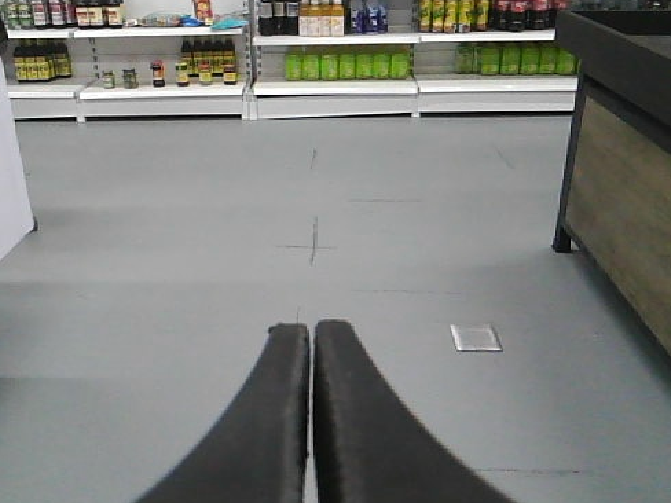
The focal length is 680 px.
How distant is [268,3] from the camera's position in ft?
11.88

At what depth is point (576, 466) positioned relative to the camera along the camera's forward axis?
1426 millimetres

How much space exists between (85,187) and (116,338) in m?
1.20

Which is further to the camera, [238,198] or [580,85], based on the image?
[238,198]

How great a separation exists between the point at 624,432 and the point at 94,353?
4.148 ft

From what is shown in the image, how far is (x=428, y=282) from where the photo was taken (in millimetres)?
2093

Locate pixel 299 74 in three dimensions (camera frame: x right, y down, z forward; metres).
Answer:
(-0.209, -1.007, 3.814)

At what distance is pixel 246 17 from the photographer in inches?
150.59

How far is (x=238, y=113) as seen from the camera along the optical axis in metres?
3.72

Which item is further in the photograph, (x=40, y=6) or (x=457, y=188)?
(x=40, y=6)

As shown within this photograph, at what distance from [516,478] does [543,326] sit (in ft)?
1.89

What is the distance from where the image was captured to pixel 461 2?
3584mm

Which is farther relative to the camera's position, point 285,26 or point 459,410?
point 285,26

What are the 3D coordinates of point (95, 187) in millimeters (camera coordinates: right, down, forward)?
(-1009, -268, 2814)

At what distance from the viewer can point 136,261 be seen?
2222 millimetres

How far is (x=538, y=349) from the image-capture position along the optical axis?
70.38 inches

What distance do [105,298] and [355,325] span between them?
0.75m

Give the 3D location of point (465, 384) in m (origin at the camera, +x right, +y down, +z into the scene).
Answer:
(0.305, 0.312, 1.658)

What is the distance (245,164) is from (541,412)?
1884 mm

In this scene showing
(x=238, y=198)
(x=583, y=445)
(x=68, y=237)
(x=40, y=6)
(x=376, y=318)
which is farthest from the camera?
(x=40, y=6)

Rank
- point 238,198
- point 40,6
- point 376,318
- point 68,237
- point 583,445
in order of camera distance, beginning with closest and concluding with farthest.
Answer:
point 583,445 < point 376,318 < point 68,237 < point 238,198 < point 40,6

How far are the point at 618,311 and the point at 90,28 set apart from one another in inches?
119.07

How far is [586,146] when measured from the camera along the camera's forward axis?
1.99 m
